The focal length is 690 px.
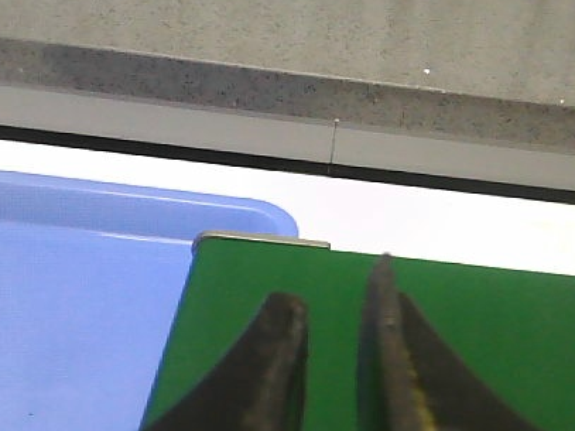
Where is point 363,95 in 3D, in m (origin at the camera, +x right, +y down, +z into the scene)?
(0.061, -0.096, 0.544)

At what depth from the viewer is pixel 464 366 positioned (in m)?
0.091

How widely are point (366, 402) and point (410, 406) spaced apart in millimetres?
24

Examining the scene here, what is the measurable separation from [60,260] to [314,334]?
0.213 meters

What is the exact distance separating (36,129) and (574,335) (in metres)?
0.454

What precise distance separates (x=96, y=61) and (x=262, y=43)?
0.434 feet

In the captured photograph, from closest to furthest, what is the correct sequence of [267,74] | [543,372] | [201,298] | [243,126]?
[543,372] → [201,298] → [267,74] → [243,126]

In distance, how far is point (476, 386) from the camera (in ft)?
0.281

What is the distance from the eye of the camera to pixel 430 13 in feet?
2.205

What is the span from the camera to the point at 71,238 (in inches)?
20.00

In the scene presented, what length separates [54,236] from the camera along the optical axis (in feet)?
1.668

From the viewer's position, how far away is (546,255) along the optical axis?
531 millimetres

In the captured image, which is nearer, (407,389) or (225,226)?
(407,389)

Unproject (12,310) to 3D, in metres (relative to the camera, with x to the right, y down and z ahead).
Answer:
(-0.170, 0.058, 0.451)

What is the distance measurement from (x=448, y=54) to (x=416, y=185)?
11.9 centimetres

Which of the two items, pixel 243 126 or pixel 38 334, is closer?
pixel 38 334

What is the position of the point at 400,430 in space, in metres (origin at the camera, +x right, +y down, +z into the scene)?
(0.013, 0.024, 0.078)

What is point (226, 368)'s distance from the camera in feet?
0.299

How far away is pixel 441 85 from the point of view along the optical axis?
0.541 m

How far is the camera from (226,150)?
1.948ft

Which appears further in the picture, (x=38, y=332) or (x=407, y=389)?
(x=38, y=332)

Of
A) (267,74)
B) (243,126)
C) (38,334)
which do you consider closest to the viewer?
(38,334)
